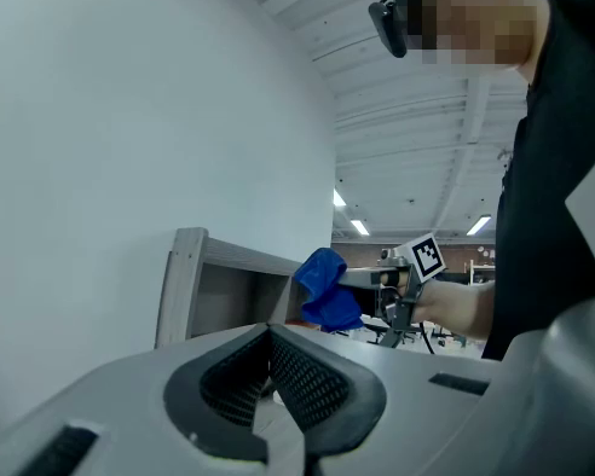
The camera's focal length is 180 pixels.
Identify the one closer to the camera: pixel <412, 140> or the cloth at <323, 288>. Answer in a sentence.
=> The cloth at <323, 288> is nearer the lens.
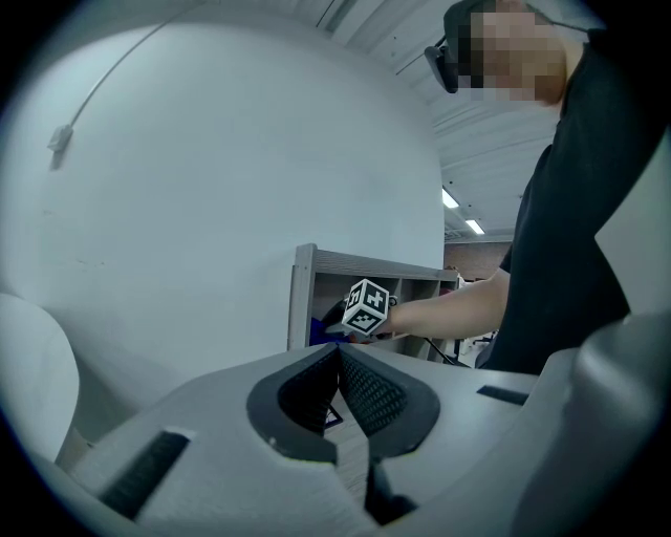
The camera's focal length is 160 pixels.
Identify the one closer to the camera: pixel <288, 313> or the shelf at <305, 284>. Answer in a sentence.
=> The shelf at <305, 284> is nearer the lens.
